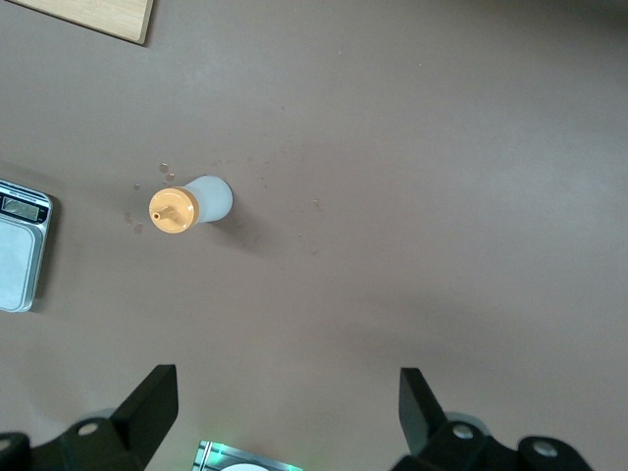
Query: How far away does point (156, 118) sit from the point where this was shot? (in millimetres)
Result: 576 millimetres
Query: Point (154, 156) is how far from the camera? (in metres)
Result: 0.587 metres
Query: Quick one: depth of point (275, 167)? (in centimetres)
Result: 58.7 centimetres
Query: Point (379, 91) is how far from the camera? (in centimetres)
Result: 56.4 centimetres
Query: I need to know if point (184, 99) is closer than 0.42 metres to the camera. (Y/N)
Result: N
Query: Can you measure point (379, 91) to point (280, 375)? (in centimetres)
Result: 48.9 centimetres
